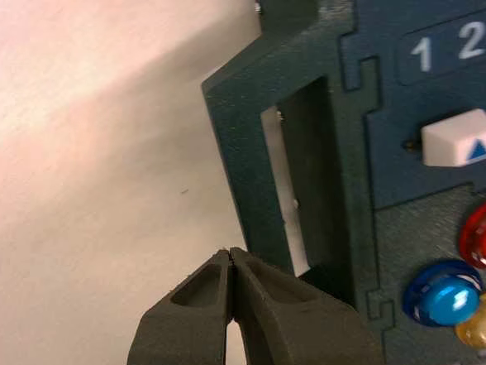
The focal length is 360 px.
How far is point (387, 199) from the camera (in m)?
0.13
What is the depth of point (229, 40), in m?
0.18
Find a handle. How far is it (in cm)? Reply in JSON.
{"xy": [263, 165], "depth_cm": 13.0}
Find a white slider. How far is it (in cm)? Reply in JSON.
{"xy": [464, 137], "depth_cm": 11.2}
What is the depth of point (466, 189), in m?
0.13
